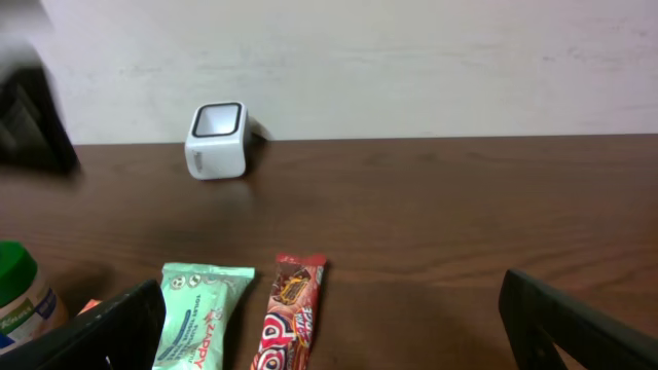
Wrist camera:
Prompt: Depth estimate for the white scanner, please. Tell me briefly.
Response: Somewhere near 479 millimetres.

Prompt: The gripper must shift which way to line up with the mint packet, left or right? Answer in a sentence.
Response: It's left for the mint packet.

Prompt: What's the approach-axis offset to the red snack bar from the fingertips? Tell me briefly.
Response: Around 126 millimetres forward.

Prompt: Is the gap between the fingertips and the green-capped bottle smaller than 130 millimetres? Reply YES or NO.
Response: NO

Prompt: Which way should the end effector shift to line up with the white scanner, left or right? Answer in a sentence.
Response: It's left for the white scanner.

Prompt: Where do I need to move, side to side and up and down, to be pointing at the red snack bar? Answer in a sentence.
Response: Slide 29 millimetres to the left and 135 millimetres down.

